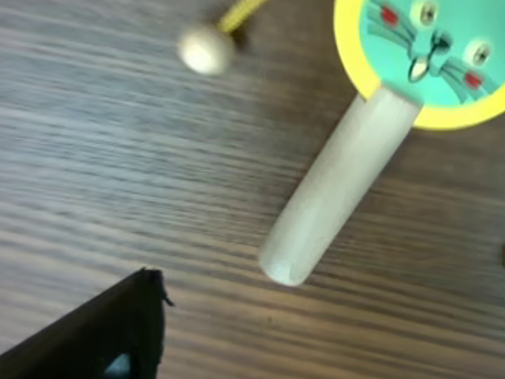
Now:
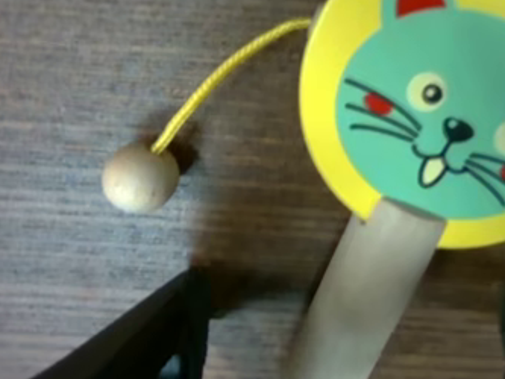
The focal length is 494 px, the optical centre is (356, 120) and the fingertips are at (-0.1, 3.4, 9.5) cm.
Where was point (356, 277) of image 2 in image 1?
[353, 138]
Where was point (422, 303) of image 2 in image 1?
[393, 175]
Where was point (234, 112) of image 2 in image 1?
[279, 10]
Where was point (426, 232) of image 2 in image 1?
[407, 112]
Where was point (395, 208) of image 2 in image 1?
[389, 92]
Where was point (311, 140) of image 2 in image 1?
[338, 36]
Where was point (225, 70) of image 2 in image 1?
out of view
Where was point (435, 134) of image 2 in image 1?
[424, 44]
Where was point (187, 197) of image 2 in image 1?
[234, 71]
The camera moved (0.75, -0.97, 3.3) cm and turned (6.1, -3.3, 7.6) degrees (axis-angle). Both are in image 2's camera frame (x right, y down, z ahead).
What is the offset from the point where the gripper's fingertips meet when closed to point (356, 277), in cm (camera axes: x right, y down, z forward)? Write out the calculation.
Same point in image 1: (353, 138)
Lens distortion: small
Without the rotation = (353, 138) rotated by (-6.1, 3.3, -7.6) degrees = (387, 189)
Parallax in y = 189 - 277 = -88 px
Pixels from centre = 189 - 120 = 69 px
Depth = (focal length * move down - pixels from centre * move ahead) / parallax = (494 * (-0.97) - 69 * 3.3) / (-88) = (-479.18 - 227.7) / (-88) = -706.88 / (-88) = 8.0 cm
Right of the camera = (x - centre x) * depth / focal length = (356 - 356) * 8.0 / 494 = 0.0 cm
Down from the camera = (y - centre y) * depth / focal length = (277 - 120) * 8.0 / 494 = 2.5 cm
From the fingertips = (right, down, depth) - fingertips = (0.0, 2.5, 8.0) - (-0.1, 3.4, 9.5) = (0.1, -0.9, -1.5) cm
Is that point where the fingertips would close? maybe
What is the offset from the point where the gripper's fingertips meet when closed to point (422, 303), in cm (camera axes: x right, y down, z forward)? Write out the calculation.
Same point in image 1: (393, 175)
Lens distortion: small
Without the rotation = (393, 175) rotated by (-6.1, 3.3, -7.6) degrees = (433, 222)
Parallax in y = 222 - 303 = -81 px
Pixels from centre = 222 - 120 = 102 px
Depth = (focal length * move down - pixels from centre * move ahead) / parallax = (494 * (-0.97) - 102 * 3.3) / (-81) = (-479.18 - 336.6) / (-81) = -815.78 / (-81) = 10.1 cm
Right of the camera = (x - centre x) * depth / focal length = (422 - 356) * 10.1 / 494 = 1.3 cm
Down from the camera = (y - centre y) * depth / focal length = (303 - 120) * 10.1 / 494 = 3.7 cm
From the fingertips = (right, down, depth) - fingertips = (1.3, 3.7, 10.1) - (-0.1, 3.4, 9.5) = (1.4, 0.3, 0.6) cm
Is that point where the fingertips would close? yes
